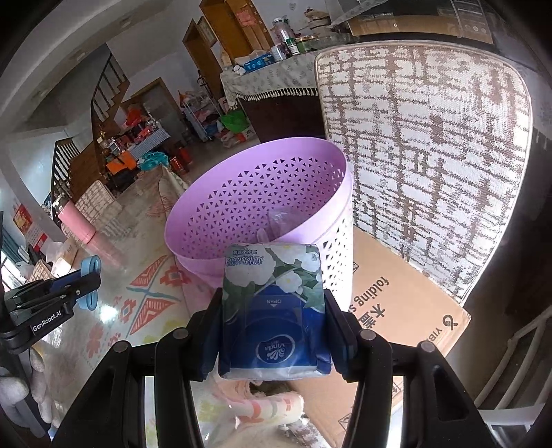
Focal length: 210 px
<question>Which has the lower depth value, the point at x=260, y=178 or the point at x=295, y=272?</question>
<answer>the point at x=295, y=272</answer>
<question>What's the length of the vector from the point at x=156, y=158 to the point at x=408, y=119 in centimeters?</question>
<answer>approximately 265.4 cm</answer>
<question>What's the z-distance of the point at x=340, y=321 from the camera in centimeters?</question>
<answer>approximately 8.1 cm</answer>
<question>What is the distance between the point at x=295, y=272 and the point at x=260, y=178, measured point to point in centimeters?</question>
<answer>approximately 24.2 cm</answer>
